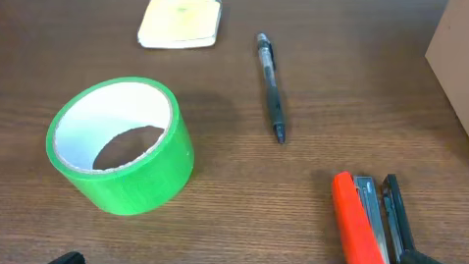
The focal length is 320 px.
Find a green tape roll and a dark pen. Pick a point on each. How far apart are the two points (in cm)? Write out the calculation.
Green tape roll: at (130, 102), depth: about 24.5 cm
Dark pen: at (264, 47), depth: about 31.2 cm
Difference in the image plane: about 12.6 cm
Depth difference = 31.2 - 24.5 = 6.7 cm
Total distance = sqrt(difference in the image plane^2 + depth difference^2) = sqrt(12.6^2 + 6.7^2) = 14.3 cm
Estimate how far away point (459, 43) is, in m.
0.243
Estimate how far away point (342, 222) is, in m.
0.197
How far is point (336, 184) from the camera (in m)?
0.211
